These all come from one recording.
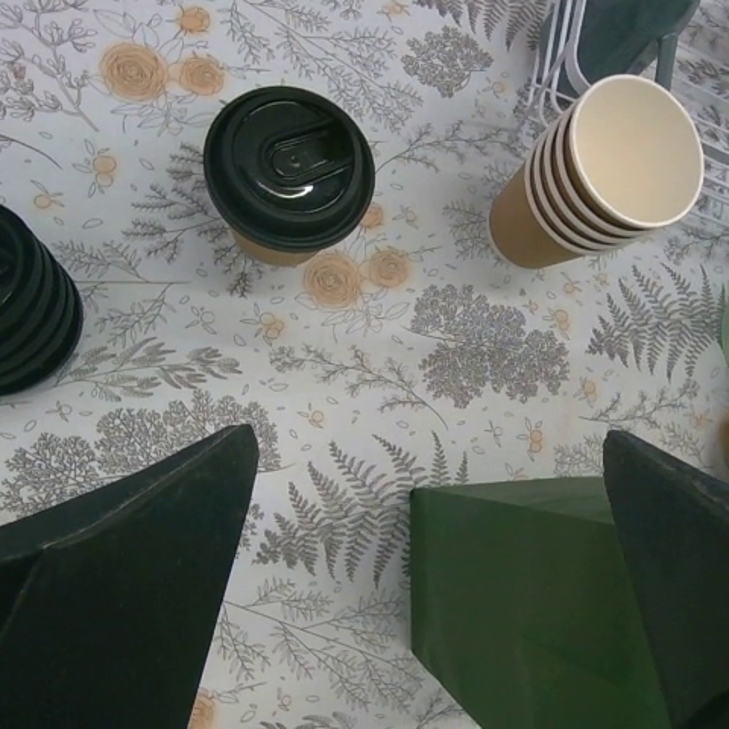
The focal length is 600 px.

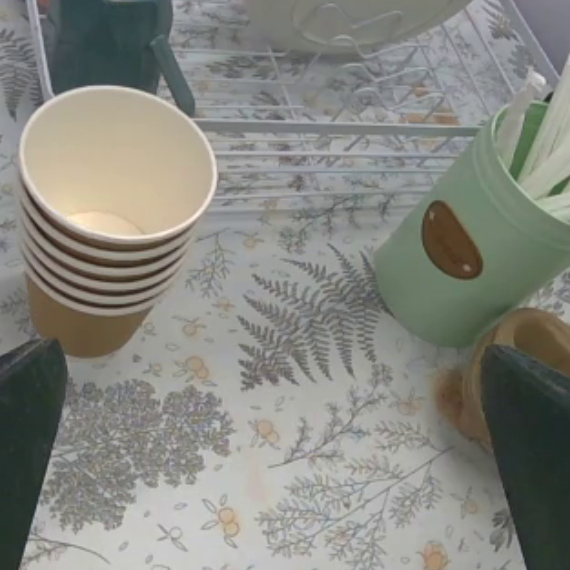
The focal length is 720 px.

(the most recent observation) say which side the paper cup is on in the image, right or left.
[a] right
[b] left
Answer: b
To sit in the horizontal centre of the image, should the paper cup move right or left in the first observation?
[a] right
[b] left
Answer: b
